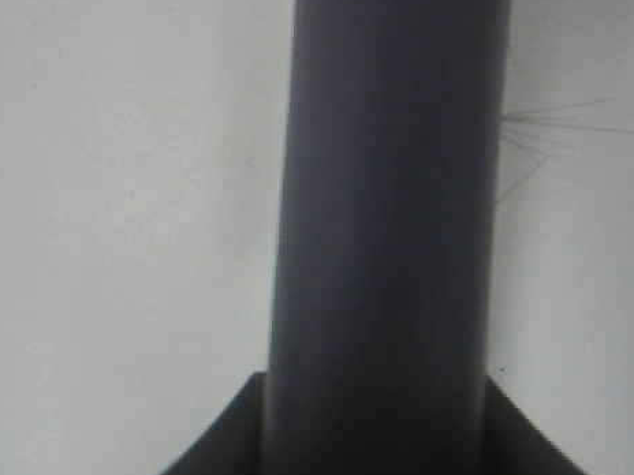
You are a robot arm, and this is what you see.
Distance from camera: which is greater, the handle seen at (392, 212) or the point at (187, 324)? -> Farther: the point at (187, 324)
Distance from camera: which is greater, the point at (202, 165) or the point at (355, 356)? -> Farther: the point at (202, 165)
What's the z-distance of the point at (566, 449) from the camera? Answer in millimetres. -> Close to 251 millimeters.
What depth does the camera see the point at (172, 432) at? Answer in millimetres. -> It's about 247 millimeters away.
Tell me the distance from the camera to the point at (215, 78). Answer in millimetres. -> It's about 221 millimeters away.
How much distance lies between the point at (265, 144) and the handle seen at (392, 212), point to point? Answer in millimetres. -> About 139 millimeters apart.
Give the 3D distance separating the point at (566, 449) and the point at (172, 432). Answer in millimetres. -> I get 145 millimeters.
